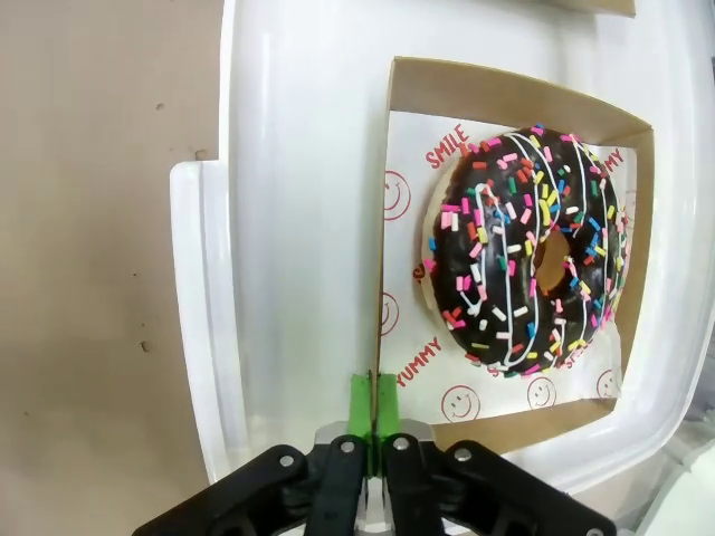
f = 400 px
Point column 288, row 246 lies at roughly 14.6 centimetres from the camera.
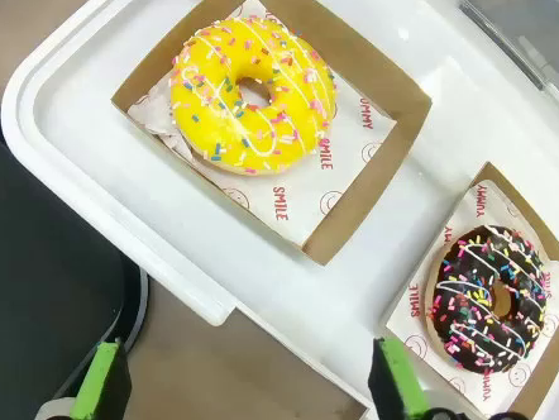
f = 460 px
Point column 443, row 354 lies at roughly 25.9 centimetres from the camera.
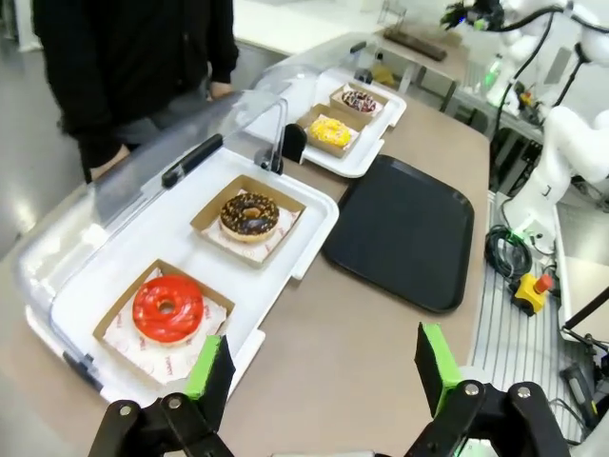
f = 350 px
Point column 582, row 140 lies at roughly 63.0 centimetres from the camera.
